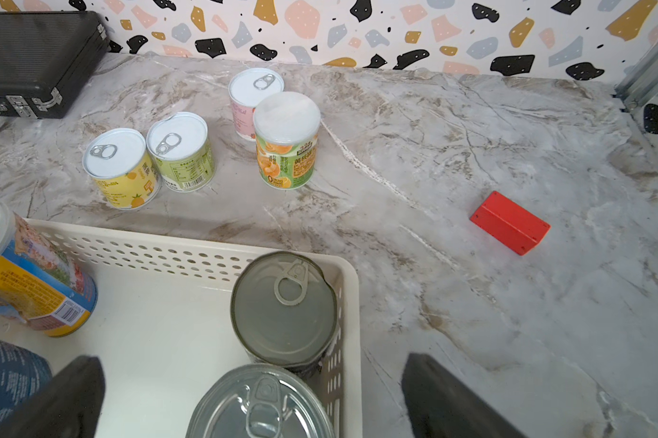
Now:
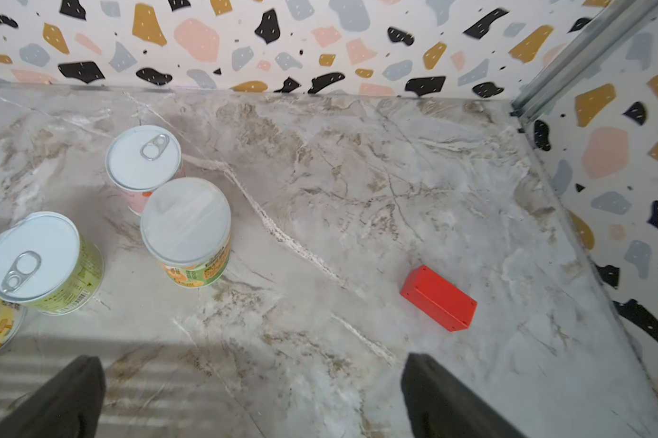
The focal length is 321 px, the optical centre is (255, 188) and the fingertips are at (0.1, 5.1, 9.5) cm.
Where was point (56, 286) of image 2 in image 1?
[189, 155]
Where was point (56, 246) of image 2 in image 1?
[191, 133]
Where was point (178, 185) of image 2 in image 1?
[281, 95]
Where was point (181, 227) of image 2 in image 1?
[281, 120]
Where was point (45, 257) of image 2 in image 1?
[184, 138]
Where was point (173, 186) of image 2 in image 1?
[277, 96]
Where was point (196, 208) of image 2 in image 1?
[294, 109]
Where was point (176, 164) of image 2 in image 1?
[278, 93]
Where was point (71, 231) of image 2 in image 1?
[202, 126]
